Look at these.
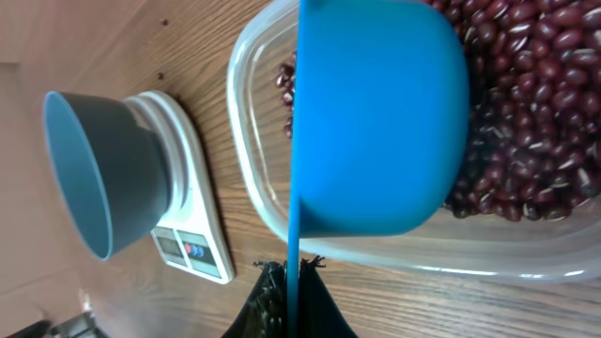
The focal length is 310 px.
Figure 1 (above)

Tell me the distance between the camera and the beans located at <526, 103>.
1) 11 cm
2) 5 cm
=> 1
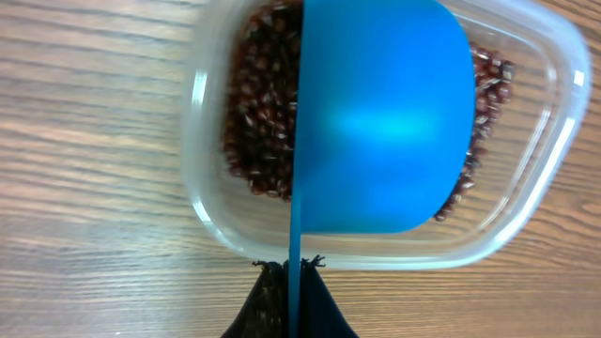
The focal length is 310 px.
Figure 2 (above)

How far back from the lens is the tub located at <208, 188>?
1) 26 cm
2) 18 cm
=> 2
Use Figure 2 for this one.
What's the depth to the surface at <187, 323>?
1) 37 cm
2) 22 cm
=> 2
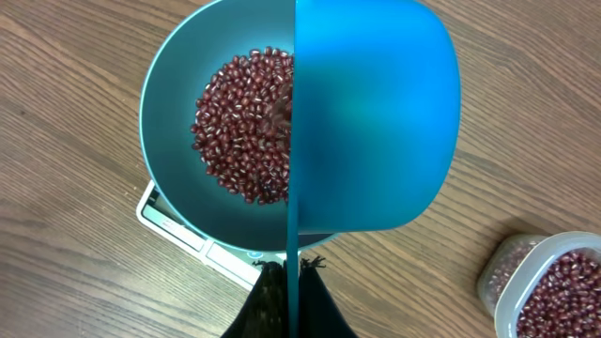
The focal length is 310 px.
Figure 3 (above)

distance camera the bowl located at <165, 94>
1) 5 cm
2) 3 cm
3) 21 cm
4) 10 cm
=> 3
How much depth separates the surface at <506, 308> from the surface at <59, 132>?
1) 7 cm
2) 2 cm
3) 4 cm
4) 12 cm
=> 1
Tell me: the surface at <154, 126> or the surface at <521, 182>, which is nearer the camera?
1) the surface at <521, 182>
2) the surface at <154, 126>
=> 2
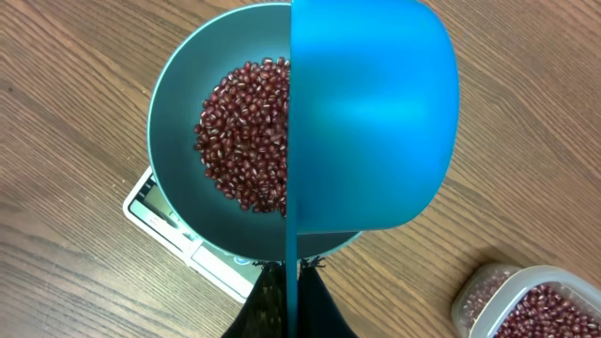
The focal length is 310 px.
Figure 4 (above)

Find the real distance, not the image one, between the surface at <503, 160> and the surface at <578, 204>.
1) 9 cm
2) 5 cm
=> 1
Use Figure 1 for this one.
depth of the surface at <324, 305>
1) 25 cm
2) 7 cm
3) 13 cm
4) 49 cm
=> 2
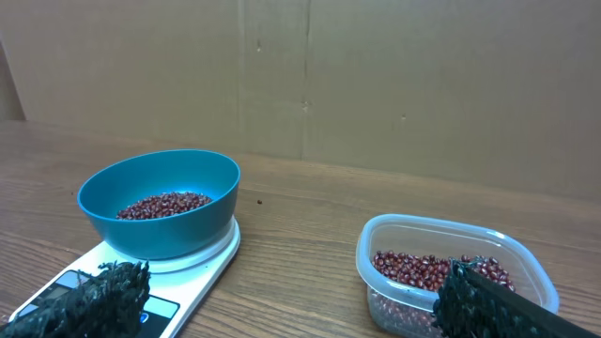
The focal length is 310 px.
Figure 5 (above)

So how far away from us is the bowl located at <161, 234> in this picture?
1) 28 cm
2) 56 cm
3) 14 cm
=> 1
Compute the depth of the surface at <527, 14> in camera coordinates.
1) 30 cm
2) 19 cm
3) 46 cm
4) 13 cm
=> 3
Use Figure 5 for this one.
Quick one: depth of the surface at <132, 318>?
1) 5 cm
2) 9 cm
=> 2
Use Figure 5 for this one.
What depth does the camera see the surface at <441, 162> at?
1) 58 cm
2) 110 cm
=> 1
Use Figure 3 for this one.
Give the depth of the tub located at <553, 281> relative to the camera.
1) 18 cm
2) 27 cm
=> 2
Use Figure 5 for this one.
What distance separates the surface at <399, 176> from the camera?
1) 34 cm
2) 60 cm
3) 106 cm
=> 2
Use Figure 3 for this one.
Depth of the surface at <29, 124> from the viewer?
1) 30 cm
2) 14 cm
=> 1
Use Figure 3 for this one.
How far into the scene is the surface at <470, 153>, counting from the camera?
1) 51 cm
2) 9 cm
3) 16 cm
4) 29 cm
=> 4
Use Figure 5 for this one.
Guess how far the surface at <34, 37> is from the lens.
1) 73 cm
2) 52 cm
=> 1
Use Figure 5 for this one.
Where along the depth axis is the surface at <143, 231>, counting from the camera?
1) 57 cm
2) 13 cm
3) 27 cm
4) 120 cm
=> 3
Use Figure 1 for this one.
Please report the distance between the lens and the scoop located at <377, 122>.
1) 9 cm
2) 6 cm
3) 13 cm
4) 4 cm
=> 1
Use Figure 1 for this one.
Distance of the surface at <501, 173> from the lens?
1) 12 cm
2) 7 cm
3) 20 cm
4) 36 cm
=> 1
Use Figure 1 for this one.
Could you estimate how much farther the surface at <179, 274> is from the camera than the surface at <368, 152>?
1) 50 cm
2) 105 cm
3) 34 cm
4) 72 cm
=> 3
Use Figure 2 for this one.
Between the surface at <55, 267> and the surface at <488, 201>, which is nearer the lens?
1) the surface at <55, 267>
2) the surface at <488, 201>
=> 1
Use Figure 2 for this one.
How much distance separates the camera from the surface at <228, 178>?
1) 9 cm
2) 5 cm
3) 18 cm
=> 3
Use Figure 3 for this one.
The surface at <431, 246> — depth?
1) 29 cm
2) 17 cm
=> 1
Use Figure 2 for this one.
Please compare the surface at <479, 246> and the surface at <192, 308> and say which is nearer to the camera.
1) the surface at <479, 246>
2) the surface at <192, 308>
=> 2
